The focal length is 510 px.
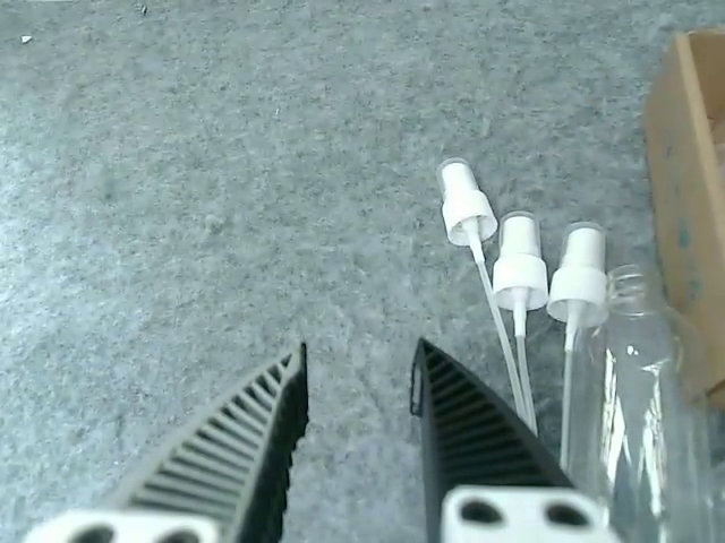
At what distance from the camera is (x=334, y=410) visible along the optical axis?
228 mm

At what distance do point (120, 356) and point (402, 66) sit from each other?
24.8 centimetres

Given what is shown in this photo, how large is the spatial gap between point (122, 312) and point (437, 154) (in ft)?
0.643

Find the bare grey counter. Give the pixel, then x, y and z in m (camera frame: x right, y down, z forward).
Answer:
(171, 170), at (-0.121, -0.067, 0.328)

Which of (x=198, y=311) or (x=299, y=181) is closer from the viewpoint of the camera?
(x=198, y=311)

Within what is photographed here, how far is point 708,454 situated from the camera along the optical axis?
195 millimetres

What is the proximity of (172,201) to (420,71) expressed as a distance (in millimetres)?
179

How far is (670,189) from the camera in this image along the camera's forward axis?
23.1 centimetres

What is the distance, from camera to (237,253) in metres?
0.283

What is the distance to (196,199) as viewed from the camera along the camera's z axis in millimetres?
310

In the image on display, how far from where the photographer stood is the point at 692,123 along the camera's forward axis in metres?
0.209

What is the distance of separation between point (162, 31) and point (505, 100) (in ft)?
0.926

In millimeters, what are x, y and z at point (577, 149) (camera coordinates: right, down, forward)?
(118, -68, 281)

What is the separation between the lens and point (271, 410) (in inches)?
4.00

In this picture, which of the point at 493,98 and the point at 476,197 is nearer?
the point at 476,197

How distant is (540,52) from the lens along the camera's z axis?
325 millimetres

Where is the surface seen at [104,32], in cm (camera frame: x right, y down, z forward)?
(-21.4, -20.2, 42.7)

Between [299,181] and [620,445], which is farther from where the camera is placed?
[299,181]
